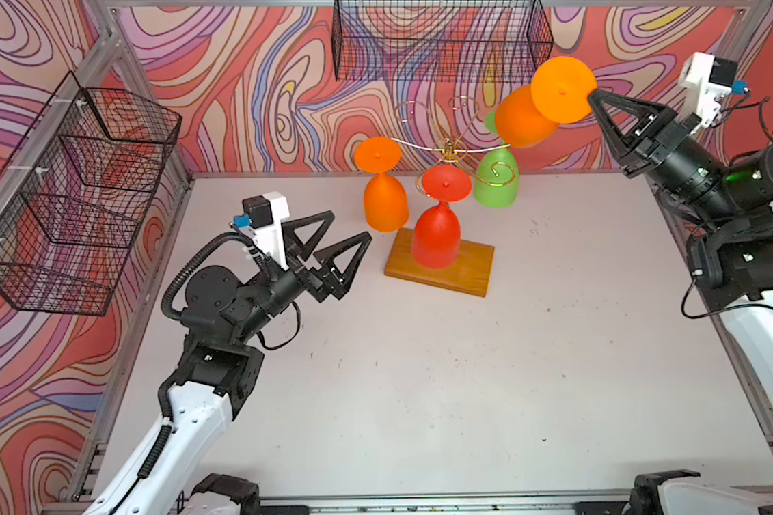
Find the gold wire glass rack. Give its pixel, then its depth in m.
(463, 110), 1.160 m
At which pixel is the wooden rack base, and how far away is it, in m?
(471, 271), 1.043 m
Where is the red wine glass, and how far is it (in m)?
(436, 229), 0.799 m
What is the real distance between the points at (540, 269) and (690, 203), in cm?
54.3
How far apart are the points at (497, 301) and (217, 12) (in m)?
0.793
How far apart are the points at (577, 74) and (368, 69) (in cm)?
59.6
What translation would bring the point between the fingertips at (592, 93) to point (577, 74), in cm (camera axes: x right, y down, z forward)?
-1.7, -2.0, -0.2
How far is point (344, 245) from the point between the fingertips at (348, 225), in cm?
6.7
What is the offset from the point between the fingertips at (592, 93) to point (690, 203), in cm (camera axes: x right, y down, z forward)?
9.3, 12.6, -3.1
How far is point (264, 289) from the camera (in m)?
0.612
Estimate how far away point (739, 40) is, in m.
0.994
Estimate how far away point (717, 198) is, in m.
0.517
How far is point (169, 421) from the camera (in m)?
0.503
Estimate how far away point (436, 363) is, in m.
0.923
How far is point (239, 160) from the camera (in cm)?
125.4
